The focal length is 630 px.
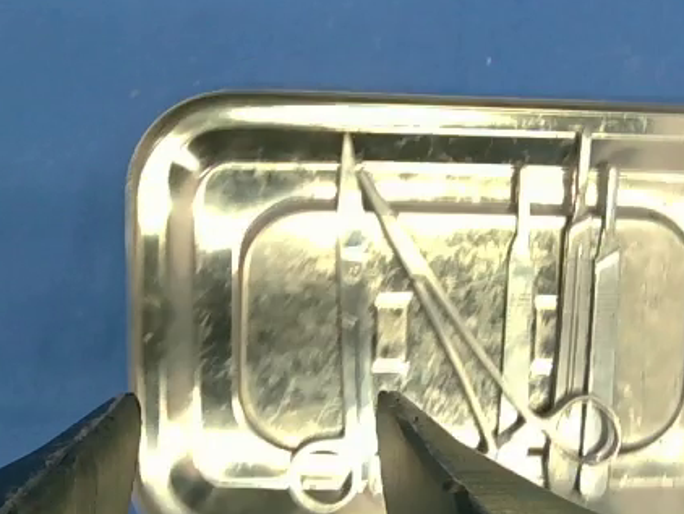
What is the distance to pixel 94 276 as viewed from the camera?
21.9cm

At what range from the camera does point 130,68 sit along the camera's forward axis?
218mm

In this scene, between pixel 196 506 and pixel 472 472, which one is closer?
pixel 472 472

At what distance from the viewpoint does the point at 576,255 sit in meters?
0.239

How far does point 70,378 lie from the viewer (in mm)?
220

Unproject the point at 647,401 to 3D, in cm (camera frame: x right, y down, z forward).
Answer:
(11.6, 5.5, 24.6)

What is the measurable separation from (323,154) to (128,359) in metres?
0.101

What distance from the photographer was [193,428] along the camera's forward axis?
0.740 ft

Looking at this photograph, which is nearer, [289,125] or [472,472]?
[472,472]

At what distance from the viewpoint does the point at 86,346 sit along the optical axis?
0.220m

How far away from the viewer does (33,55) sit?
8.44 inches

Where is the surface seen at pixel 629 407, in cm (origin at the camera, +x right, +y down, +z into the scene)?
(10.9, 5.8, 24.5)

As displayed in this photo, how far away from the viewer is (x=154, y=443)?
222 millimetres

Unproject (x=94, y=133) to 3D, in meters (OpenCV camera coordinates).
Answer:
(-0.086, -0.043, 0.217)

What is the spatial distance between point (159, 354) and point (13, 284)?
57 mm

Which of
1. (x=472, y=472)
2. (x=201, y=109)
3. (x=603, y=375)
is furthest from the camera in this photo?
(x=603, y=375)

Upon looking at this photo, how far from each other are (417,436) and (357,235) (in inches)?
4.95

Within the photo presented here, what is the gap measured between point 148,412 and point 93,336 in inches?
1.34

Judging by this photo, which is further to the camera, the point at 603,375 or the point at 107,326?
the point at 603,375

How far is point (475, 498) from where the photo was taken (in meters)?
0.084

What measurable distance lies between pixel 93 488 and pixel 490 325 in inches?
6.52

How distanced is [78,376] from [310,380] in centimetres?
8.4

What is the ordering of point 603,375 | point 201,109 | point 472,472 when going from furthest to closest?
1. point 603,375
2. point 201,109
3. point 472,472
